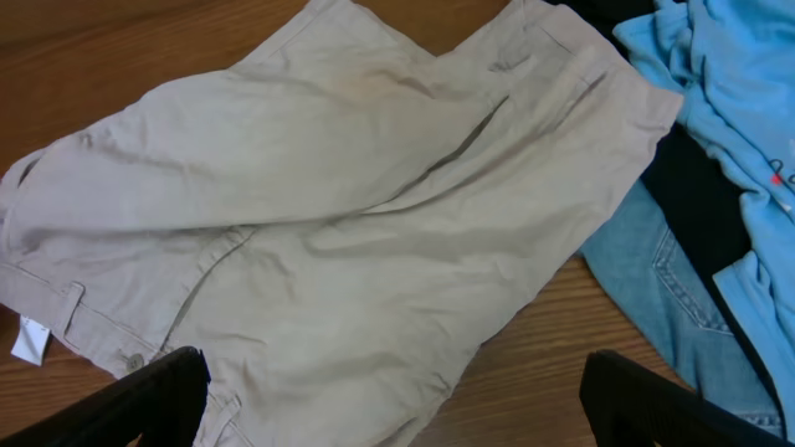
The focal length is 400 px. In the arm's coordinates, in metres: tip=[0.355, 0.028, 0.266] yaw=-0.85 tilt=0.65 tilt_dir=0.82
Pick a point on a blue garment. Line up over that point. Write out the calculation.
Blue garment: pixel (634, 253)
Where the gripper would land: (418, 326)
Offset right in the image ≈ 0.185 m
Offset up in the image ≈ 0.062 m
Image right, in the arm's axes = (cos(yaw), sin(yaw)) = (cos(-0.85), sin(-0.85)) = (0.660, -0.751)
Image up, in the arm's axes = (-sin(yaw), cos(yaw)) = (0.751, 0.660)
Move = offset right * image right + offset up * image up = 0.185 * (0.660, -0.751) + 0.062 * (0.751, 0.660) = (0.169, -0.098) m
Goal = tip + move = (0.355, 0.028) + (0.169, -0.098) = (0.524, -0.070) m
Distance to move = sqrt(0.169^2 + (-0.098)^2) = 0.195 m
Already lined up (within 0.02 m)? 0.195 >= 0.02, so no
